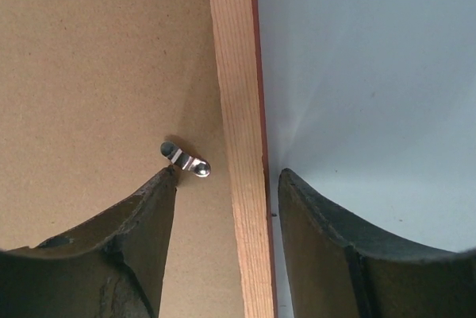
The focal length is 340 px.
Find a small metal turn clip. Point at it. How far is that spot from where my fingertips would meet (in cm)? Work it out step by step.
Where the fingertips would meet: at (226, 173), depth ~ 14.9 cm
Small metal turn clip: at (185, 159), depth ~ 15.0 cm
Forward = object depth - fingertip depth = 15.0 - 14.9 = 0.1 cm
Right of the fingertips ~ -1.8 cm
Down from the fingertips ~ -0.6 cm
Distance = sqrt(forward**2 + right**2 + down**2) = sqrt(0.1**2 + (-1.8)**2 + (-0.6)**2) = 1.9 cm
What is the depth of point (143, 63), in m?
0.141
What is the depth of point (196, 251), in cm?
17.1
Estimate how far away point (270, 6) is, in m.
0.126
